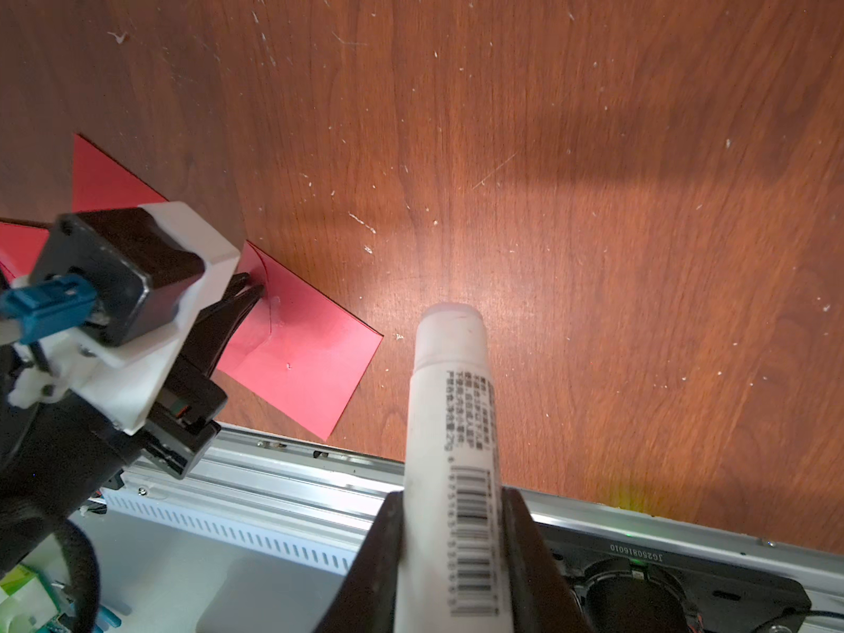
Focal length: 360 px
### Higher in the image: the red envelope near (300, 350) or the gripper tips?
the red envelope near (300, 350)

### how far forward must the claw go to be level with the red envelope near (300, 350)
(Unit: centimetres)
15.1 cm

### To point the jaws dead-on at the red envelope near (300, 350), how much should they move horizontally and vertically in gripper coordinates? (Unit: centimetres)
left: 11.3 cm and down: 4.9 cm

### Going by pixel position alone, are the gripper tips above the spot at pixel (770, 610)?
yes

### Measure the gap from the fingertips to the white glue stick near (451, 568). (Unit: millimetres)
29 mm

